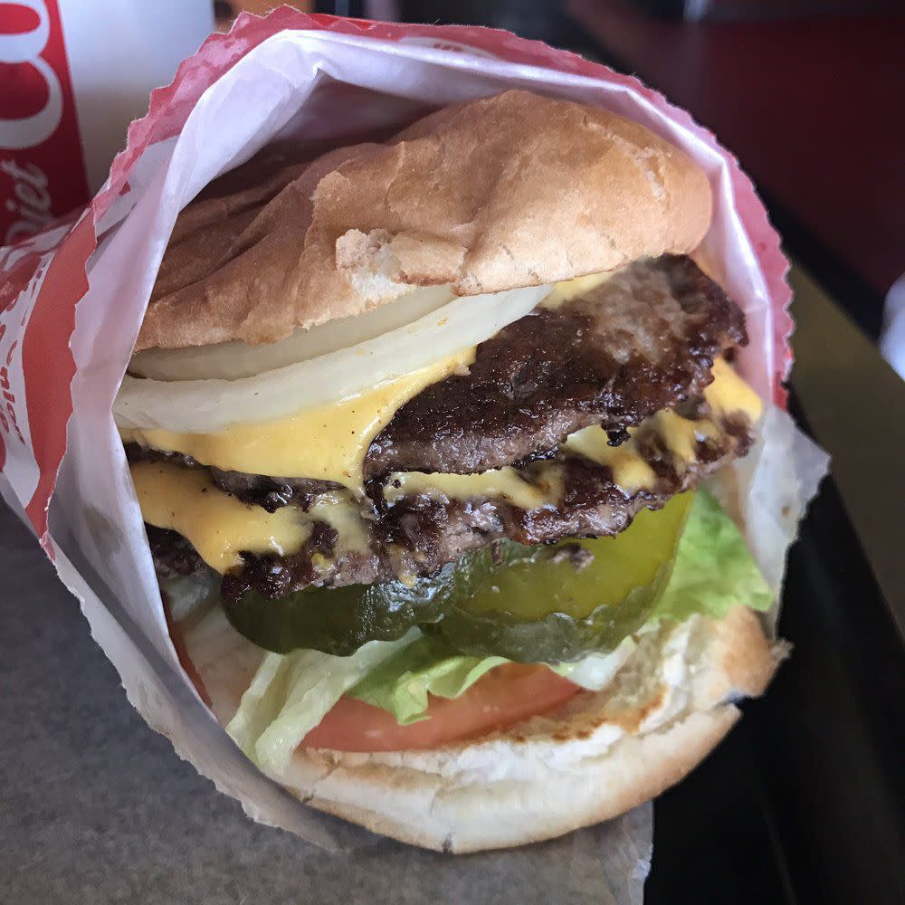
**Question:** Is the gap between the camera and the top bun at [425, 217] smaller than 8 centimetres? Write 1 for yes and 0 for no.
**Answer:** 0

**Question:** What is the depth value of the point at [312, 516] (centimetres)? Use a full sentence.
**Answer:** Seen from the camera, the point at [312, 516] lies at a depth of 18.9 centimetres.

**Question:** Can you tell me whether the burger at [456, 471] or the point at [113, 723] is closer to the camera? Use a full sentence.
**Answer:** Looking at the burger at [456, 471] and the point at [113, 723], what sits nearer the lens is the burger at [456, 471].

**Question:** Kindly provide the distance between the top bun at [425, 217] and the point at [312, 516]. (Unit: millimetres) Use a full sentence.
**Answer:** In the real scene, the top bun at [425, 217] and the point at [312, 516] are separated by 46 millimetres, point to point.

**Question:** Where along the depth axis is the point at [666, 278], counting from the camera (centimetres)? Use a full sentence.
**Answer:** From the viewpoint of this photo, the point at [666, 278] is 21.0 centimetres away.

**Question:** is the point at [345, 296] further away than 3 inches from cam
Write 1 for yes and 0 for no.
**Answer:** 1

